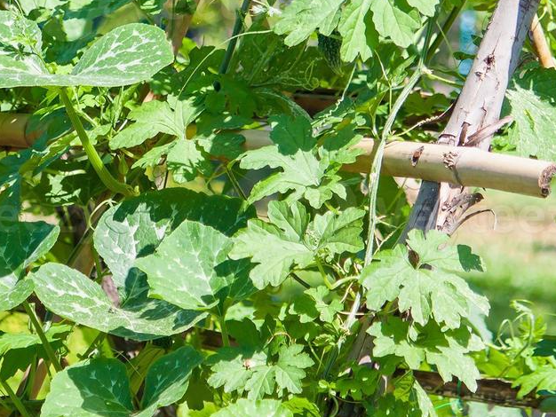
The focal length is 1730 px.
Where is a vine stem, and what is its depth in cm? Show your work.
Pixel: (90, 147)
Edge pixels: (61, 89), (120, 194)
Size in pixels = √((120 − 61)² + (194 − 89)²) = 120 px
Actual size ≈ 10.9 cm
Distance = focal length × actual size / size in pixels = 1730 × 10.9 / 120 = 157.1 cm
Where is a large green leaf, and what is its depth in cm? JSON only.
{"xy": [22, 52], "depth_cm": 152.0}
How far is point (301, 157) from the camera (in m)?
1.480
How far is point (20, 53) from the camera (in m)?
1.519
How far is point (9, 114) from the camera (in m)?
1.804
